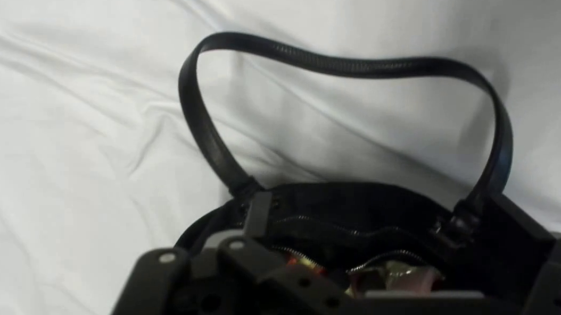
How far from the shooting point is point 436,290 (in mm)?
266

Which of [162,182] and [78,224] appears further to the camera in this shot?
[78,224]

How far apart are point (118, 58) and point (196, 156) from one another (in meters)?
0.113

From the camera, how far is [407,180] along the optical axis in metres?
0.314

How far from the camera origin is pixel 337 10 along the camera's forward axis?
0.941 ft

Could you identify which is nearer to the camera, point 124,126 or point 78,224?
point 124,126

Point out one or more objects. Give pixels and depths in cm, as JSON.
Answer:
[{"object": "loop handle", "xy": [345, 68], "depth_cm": 29.8}]

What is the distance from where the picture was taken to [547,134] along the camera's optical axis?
270 millimetres

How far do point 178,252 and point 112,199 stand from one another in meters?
0.359

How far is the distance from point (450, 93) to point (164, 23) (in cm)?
24.1

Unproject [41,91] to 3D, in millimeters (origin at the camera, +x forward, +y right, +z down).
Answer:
(411, -241, -67)

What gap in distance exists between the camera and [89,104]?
395 millimetres

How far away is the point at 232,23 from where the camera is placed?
1.043 feet

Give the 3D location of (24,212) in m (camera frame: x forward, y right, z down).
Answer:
(0.494, -0.308, 0.067)

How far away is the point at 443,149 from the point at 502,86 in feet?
0.202

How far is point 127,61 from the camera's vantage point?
0.362 m

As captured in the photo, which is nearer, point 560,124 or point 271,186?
point 560,124

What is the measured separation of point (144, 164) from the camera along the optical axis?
15.82 inches
